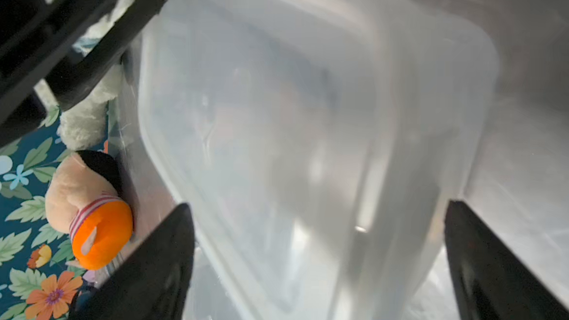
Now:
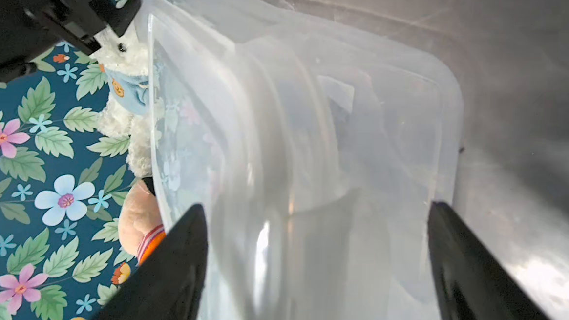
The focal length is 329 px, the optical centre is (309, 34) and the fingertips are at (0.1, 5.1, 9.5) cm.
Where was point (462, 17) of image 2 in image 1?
out of view
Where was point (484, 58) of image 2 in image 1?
[499, 16]
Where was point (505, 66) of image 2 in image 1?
[517, 21]
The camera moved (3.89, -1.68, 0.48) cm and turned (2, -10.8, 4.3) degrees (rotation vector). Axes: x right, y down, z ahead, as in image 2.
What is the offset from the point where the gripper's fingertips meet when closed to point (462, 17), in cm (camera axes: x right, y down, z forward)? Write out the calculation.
Match in image 1: out of view, so can't triangulate
Depth ~ 11.4 cm
Right of the camera = (x - centre x) * depth / focal length = (462 - 309) * 11.4 / 329 = 5.3 cm
Down from the camera = (y - centre y) * depth / focal length = (17 - 34) * 11.4 / 329 = -0.6 cm
Offset = (right, down, depth) - fingertips = (5.3, -0.6, 11.4) - (0.1, 5.1, 9.5) = (5.2, -5.7, 1.9) cm
Would the fingertips close on that exact spot? no
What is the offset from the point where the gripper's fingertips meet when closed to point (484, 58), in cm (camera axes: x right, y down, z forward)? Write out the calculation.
Match in image 1: (499, 16)
Lens distortion: small
Without the rotation = (499, 16) rotated by (-2, 10.8, -4.3) degrees = (591, 7)
Parallax in x = 591 - 484 = 107 px
Pixels from centre = 591 - 309 = 282 px
Depth = (focal length * move right - pixels from centre * move ahead) / parallax = (329 * 3.89 - 282 * 0.48) / 107 = (1279.81 - 135.36) / 107 = 1144.45 / 107 = 10.7 cm
Right of the camera = (x - centre x) * depth / focal length = (484 - 309) * 10.7 / 329 = 5.7 cm
Down from the camera = (y - centre y) * depth / focal length = (58 - 34) * 10.7 / 329 = 0.8 cm
Offset = (right, down, depth) - fingertips = (5.7, 0.8, 10.7) - (0.1, 5.1, 9.5) = (5.6, -4.3, 1.2) cm
Would the fingertips close on that exact spot? no
